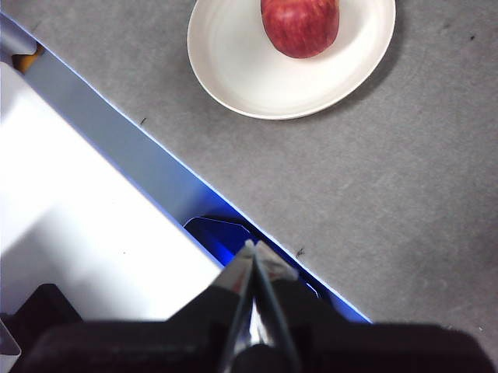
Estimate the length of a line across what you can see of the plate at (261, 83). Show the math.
Actual size ≈ 18.6 cm
Opposite edges: (190, 59), (380, 59)
Size in the image = 380 − 190 = 190 px
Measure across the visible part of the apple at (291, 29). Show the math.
Actual size ≈ 6.5 cm
Opposite edges: (264, 29), (338, 29)
Size in the image = 338 − 264 = 74 px
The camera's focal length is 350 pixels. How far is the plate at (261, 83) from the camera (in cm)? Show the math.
Depth = focal length × actual size / size in the image = 350 × 18.6 / 190 = 34.3 cm
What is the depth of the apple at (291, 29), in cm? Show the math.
Depth = focal length × actual size / size in the image = 350 × 6.5 / 74 = 30.7 cm
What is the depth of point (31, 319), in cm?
35.9
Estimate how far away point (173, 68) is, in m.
0.39
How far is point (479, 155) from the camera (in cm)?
29.4
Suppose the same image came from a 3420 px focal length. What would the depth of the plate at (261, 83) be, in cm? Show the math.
Depth = focal length × actual size / size in the image = 3420 × 18.6 / 190 = 334.8 cm
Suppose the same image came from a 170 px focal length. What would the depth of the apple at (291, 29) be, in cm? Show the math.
Depth = focal length × actual size / size in the image = 170 × 6.5 / 74 = 14.9 cm
